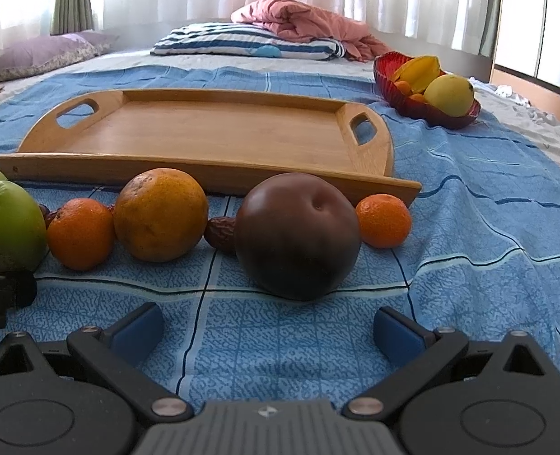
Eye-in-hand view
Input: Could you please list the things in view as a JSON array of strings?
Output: ["black gripper", "wooden tray", "dark red round fruit", "orange round fruits", "green round fruit", "blue denim-like cloth", "red bowl with yellowish fruit", "striped cushion", "pink cloth"]
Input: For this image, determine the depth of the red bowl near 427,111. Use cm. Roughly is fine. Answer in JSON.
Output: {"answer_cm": 48}
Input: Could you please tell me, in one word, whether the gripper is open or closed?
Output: Open
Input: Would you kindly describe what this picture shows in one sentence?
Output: A black gripper is in front of a row of round fruits lying on a blue denim-like cloth, with an empty wooden tray behind them and a red bowl of yellowish fruit, a striped cushion and a pink cloth in the background.
